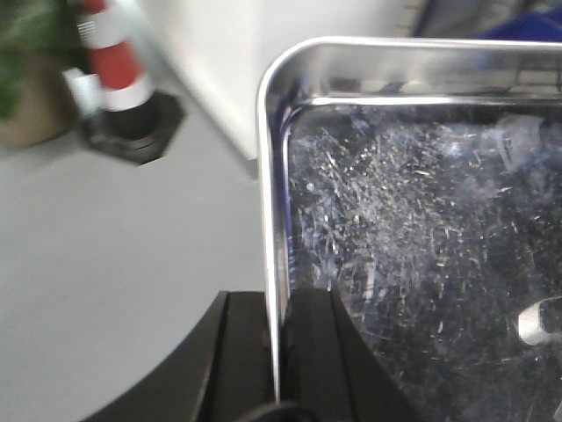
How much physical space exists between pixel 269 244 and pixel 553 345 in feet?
0.447

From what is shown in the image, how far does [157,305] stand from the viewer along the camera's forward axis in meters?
1.132

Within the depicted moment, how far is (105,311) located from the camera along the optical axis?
1.158m

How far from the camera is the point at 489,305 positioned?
0.187 m

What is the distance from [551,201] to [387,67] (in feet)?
0.352

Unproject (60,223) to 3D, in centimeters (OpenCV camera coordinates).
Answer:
(-62.3, 9.8, 129.9)

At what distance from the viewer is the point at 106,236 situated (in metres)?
1.280

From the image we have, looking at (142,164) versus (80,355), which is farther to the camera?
(142,164)

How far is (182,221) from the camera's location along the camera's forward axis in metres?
1.209

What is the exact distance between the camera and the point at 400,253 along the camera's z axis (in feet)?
0.592

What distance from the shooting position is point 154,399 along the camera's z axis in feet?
0.256

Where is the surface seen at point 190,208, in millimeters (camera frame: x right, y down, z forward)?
(-225, 51, 1237)

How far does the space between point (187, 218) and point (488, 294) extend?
108.4 cm

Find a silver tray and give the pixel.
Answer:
(413, 264)

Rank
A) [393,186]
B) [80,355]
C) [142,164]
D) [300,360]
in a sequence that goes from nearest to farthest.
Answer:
[300,360]
[393,186]
[80,355]
[142,164]

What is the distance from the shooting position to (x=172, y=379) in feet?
0.275

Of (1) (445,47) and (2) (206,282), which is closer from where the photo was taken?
(1) (445,47)

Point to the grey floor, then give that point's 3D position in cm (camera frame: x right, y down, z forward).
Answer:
(115, 264), at (-43.7, 20.7, 123.4)

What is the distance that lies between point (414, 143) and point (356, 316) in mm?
77
